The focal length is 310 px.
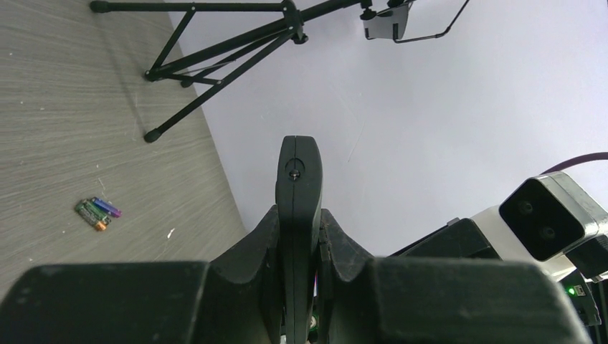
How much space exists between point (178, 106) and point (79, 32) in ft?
0.751

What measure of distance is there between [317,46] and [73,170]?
56.6 cm

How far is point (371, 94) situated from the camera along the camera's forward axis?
0.749m

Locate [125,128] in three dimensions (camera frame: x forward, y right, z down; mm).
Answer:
(494, -286, -71)

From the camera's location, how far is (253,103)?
78.2cm

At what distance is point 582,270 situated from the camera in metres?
0.178

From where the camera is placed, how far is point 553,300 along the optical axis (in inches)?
1.24

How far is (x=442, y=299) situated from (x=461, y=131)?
808mm

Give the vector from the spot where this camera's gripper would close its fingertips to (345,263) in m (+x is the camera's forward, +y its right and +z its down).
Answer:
(-0.071, 0.014, 0.005)

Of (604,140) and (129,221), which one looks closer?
(129,221)

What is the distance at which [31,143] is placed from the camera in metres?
0.343

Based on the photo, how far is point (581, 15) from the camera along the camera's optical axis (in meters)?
0.667

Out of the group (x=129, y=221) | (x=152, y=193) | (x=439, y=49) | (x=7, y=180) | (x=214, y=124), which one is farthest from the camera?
(x=214, y=124)

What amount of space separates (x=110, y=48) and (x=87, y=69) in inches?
3.16

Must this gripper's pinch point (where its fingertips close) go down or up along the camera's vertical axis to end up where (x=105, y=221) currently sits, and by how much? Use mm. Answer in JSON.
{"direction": "down", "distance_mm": 45}

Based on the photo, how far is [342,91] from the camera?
2.474 feet

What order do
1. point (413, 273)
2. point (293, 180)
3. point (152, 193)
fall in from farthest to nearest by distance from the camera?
point (152, 193) → point (293, 180) → point (413, 273)

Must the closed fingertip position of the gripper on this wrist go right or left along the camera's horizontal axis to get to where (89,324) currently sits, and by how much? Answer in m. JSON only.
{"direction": "left", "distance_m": 0.018}

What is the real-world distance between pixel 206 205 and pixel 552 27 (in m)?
0.855

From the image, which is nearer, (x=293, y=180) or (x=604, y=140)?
(x=293, y=180)

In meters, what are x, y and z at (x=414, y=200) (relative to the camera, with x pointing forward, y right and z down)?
(0.791, 0.283, 0.070)

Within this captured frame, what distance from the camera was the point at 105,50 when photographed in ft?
1.623

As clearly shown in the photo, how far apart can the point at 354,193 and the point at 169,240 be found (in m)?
0.460

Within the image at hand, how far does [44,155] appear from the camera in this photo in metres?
0.354

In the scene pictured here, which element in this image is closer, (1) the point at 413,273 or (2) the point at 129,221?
(1) the point at 413,273

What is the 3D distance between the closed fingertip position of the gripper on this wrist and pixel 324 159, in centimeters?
64.9

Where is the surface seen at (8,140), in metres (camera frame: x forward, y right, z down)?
(0.322, -0.310, -0.034)
